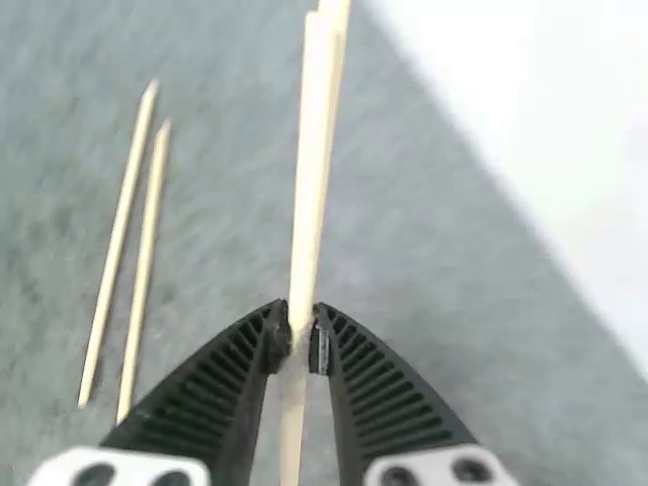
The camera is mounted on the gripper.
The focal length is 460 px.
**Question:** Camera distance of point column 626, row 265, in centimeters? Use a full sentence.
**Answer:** The z-distance from the camera to point column 626, row 265 is 34.8 cm.

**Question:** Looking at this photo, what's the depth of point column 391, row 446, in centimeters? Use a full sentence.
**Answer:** Relative to the camera, point column 391, row 446 sits at a depth of 8.4 cm.

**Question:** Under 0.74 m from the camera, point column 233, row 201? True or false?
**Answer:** true

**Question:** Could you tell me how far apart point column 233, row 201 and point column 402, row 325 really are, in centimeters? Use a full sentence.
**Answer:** Point column 233, row 201 and point column 402, row 325 sit about 14.7 cm from each other.

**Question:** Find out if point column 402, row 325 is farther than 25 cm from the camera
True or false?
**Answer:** true

